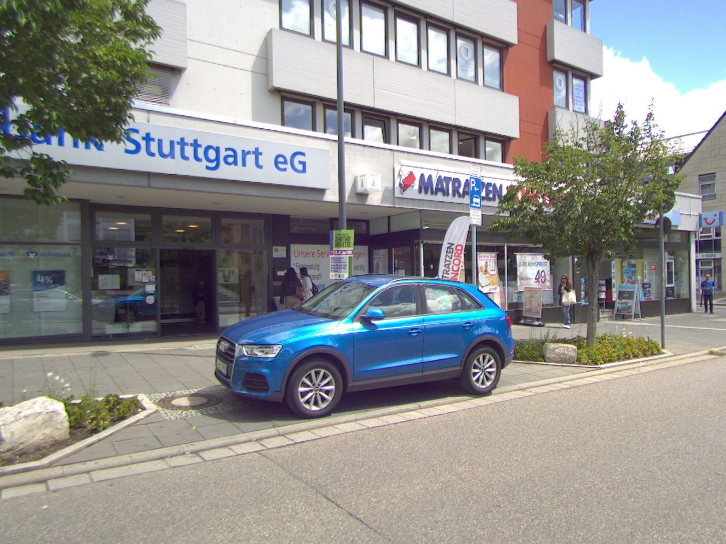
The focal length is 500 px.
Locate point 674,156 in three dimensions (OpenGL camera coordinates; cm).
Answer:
(663, 237, -1084)

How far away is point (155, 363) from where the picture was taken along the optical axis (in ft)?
26.5

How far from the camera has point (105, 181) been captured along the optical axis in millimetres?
9630

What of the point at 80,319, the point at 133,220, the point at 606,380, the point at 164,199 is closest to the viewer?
the point at 606,380

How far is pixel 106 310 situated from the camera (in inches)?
551

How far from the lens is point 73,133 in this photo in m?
6.06

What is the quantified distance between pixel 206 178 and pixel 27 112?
5.65 meters

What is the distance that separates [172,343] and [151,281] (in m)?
2.99

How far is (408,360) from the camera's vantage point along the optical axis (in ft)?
21.1

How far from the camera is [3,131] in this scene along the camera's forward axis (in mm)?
4703

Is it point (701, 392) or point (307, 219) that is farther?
point (307, 219)

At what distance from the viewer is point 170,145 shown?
9.86 metres

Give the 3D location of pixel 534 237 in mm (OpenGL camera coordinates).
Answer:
(3907, 759, -11554)

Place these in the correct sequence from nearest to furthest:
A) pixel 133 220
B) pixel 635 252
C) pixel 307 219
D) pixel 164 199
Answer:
pixel 164 199, pixel 133 220, pixel 307 219, pixel 635 252

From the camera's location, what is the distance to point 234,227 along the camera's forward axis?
49.5 feet

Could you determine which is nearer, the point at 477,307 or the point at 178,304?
the point at 477,307

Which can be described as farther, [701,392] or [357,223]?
[357,223]

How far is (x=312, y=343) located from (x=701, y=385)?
5858mm

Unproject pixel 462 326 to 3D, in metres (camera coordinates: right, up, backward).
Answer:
(1.37, -0.72, -6.92)

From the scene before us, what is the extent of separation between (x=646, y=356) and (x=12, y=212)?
43.6ft

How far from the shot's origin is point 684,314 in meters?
19.1

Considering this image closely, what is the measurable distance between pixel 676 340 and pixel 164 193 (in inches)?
489

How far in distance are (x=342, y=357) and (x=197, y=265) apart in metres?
12.8
